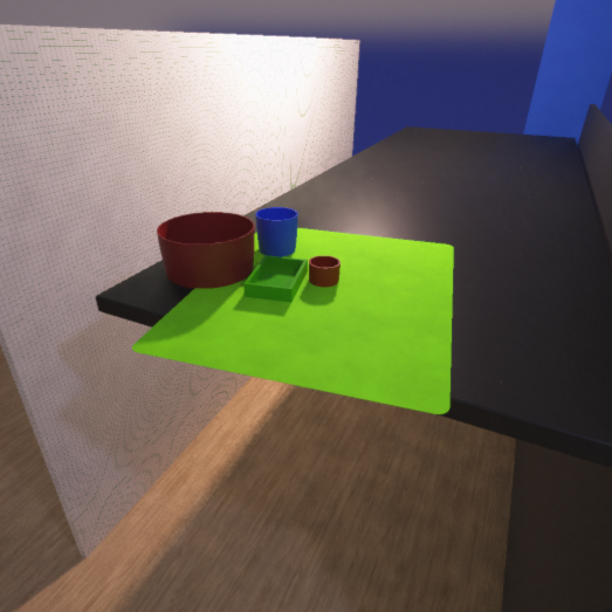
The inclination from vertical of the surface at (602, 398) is 90°.
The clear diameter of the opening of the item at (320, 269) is 4.6cm.
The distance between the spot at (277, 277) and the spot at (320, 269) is 7.5cm.
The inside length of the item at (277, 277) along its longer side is 10.1cm.
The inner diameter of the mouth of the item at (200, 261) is 15.4cm.
